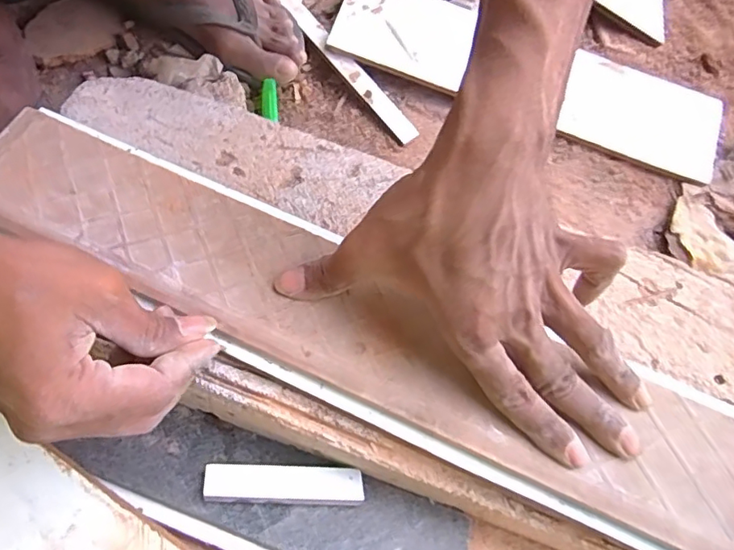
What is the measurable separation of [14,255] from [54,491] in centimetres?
14.1

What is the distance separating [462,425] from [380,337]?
6.0 cm

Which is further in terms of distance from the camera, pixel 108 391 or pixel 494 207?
pixel 494 207

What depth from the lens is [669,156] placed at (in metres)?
0.576

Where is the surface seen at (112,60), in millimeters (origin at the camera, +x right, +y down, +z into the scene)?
(-245, -206, 484)

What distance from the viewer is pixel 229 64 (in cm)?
48.4

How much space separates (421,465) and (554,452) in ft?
0.214

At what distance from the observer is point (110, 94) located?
36.1cm

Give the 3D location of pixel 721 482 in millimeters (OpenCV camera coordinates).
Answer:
(173, 103, 310)

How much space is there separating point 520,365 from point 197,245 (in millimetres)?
184

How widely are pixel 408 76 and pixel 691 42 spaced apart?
0.359 meters

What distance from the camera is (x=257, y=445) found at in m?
0.334

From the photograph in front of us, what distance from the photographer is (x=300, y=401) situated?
0.299 m

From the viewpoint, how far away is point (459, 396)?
30.0 centimetres

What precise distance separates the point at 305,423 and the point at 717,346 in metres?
0.255

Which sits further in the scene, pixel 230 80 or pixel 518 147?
pixel 230 80

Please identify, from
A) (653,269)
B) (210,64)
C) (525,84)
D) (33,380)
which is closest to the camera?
(33,380)

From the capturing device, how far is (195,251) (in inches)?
11.93

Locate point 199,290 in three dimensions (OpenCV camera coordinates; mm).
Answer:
(-94, 8, 293)

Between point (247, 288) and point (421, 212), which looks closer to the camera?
point (421, 212)

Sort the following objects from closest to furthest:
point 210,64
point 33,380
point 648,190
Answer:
point 33,380
point 210,64
point 648,190

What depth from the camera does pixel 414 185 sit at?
0.804 feet

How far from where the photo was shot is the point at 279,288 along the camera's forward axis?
0.987 ft
